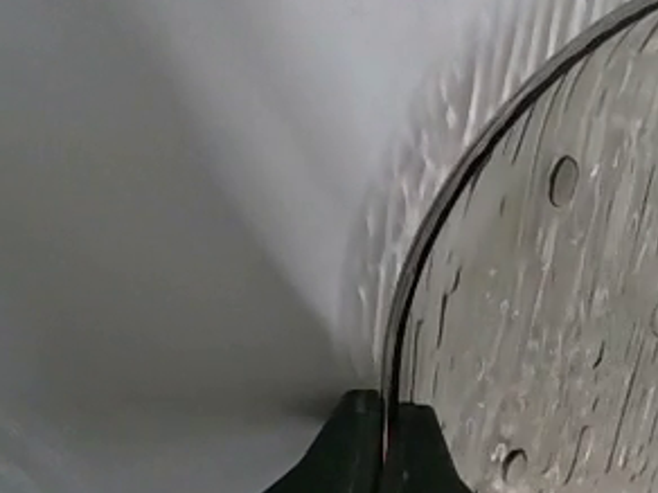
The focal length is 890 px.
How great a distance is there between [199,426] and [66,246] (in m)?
0.037

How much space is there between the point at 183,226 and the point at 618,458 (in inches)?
4.76

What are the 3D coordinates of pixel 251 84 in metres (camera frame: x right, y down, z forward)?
(-0.009, -0.020, 0.113)

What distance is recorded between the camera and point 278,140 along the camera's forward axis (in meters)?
0.118

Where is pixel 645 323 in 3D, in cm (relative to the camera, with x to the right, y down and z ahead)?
(6.4, 1.5, 17.4)

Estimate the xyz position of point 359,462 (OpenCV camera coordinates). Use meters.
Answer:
(0.004, 0.027, 0.107)

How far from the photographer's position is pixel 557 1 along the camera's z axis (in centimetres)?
13.3

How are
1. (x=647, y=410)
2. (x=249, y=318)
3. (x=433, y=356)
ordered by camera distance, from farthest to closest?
(x=647, y=410) > (x=433, y=356) > (x=249, y=318)

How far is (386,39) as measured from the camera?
0.121m

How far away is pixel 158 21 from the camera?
10.4cm

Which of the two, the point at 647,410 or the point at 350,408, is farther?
the point at 647,410

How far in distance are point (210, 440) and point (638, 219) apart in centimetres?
8.6

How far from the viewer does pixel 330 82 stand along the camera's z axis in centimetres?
11.9

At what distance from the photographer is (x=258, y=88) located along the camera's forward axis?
11.4cm

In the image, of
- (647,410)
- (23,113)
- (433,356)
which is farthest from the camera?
(647,410)

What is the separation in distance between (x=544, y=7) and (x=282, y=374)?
6.8 centimetres

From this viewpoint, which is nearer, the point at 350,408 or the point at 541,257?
the point at 350,408

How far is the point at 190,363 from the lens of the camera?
12.7 centimetres

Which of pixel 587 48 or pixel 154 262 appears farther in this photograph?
pixel 587 48

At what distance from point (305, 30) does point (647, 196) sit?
78 mm

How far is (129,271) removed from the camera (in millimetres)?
116

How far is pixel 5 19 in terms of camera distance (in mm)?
96

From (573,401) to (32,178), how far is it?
0.114 metres
